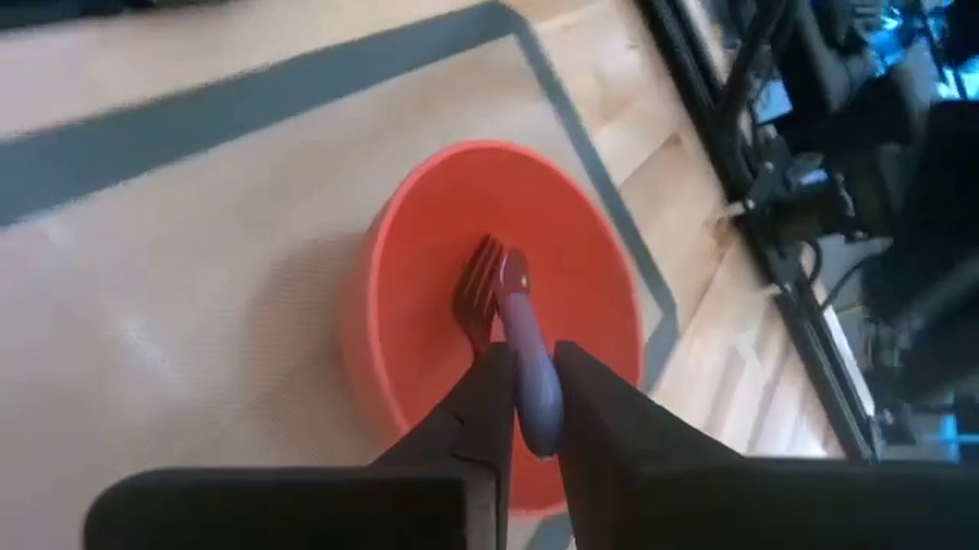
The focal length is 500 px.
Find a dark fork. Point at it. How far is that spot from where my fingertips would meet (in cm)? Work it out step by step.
Where the fingertips would meet: at (535, 363), depth ≈ 10.9 cm
Dark fork: at (474, 297), depth ≈ 24.2 cm
Forward = object depth - fingertip depth = 24.2 - 10.9 = 13.3 cm
Right of the fingertips ≈ -1.6 cm
Down from the fingertips ≈ -1.0 cm
Distance = √(forward² + right² + down²) = √(13.3² + (-1.6)² + (-1.0)²) = 13.4 cm
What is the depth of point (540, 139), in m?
0.346
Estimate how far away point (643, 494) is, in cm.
5.7
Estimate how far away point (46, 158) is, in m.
0.164
